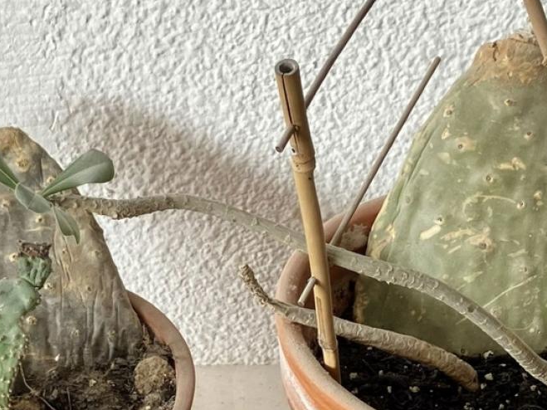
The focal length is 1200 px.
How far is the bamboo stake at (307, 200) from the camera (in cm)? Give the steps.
Edge pixels: (285, 58), (337, 380)
Actual size ~ 16.1 cm
Size in pixels = sqrt((337 - 285)**2 + (380 - 58)**2) = 326 px
Depth = focal length * actual size / size in pixels = 1200 * 16.1 / 326 = 59.3 cm
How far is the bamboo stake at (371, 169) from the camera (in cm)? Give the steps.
Edge pixels: (437, 57), (301, 301)
Actual size ~ 18.2 cm
Size in pixels = sqrt((437 - 301)**2 + (301 - 57)**2) = 279 px
Depth = focal length * actual size / size in pixels = 1200 * 18.2 / 279 = 78.3 cm
